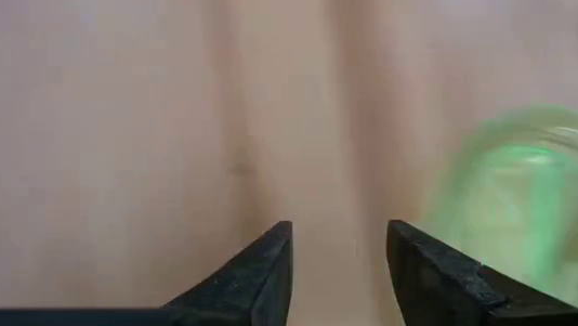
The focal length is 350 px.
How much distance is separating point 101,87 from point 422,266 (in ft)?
0.367

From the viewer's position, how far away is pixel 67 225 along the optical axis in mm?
109

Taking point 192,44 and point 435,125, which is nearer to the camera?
point 192,44

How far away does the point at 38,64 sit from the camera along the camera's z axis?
4.53 inches

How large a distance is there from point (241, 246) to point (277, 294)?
0.046 meters

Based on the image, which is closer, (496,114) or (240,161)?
(240,161)

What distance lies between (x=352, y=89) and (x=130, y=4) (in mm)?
87

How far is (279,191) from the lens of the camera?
129mm

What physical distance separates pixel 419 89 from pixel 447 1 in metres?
0.050

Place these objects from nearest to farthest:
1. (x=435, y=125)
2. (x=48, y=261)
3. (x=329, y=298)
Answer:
(x=48, y=261), (x=329, y=298), (x=435, y=125)

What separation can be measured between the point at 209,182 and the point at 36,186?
2.00 inches

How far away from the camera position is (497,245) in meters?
0.150

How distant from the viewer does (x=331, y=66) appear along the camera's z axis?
143mm

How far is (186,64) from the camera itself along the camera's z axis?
0.128m

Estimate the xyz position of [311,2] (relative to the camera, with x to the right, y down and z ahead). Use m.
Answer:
(0.009, -0.066, 0.146)

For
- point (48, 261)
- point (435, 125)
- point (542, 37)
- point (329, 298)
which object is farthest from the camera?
point (542, 37)

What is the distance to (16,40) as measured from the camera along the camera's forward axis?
11.5cm

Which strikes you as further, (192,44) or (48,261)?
(192,44)

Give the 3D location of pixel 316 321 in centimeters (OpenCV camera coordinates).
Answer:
(1.0, 5.7, 12.4)

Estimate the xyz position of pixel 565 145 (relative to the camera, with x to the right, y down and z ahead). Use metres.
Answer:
(0.142, -0.009, 0.171)

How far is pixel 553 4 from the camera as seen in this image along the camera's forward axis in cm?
18.7

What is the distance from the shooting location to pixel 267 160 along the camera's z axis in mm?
130

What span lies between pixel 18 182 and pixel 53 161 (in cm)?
1.1
